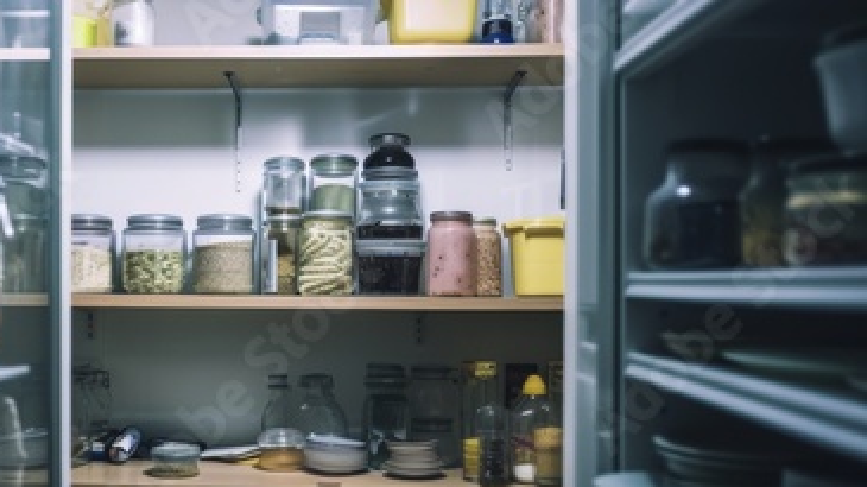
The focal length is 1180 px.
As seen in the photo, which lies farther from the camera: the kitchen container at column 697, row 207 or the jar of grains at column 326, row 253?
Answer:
jar of grains
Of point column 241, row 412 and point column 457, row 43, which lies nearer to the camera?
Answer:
point column 457, row 43
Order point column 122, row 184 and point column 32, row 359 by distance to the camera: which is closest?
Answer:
point column 32, row 359
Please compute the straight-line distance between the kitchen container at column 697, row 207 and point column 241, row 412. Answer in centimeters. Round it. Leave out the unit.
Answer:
130
